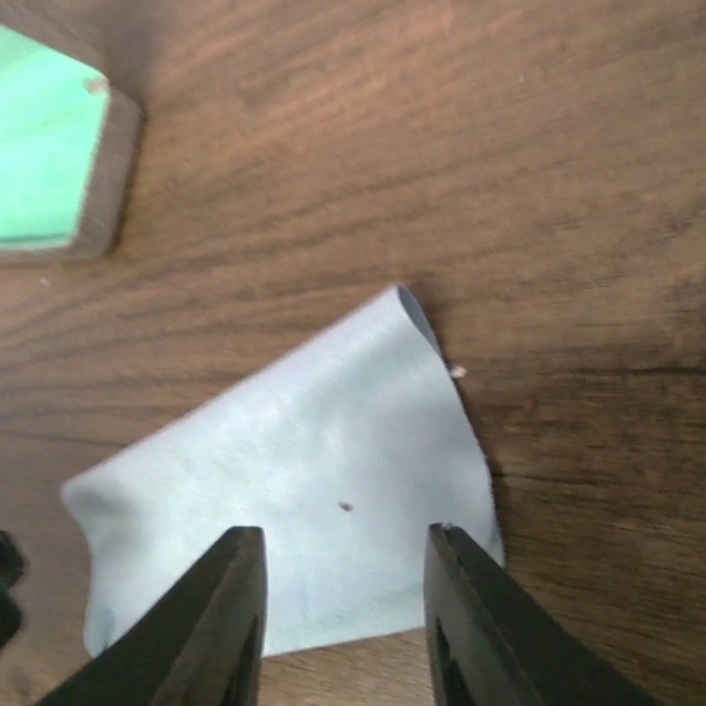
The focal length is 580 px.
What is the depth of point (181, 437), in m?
0.168
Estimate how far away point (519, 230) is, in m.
0.120
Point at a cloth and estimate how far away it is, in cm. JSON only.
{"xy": [343, 449], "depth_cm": 13.6}
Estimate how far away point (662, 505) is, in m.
0.095
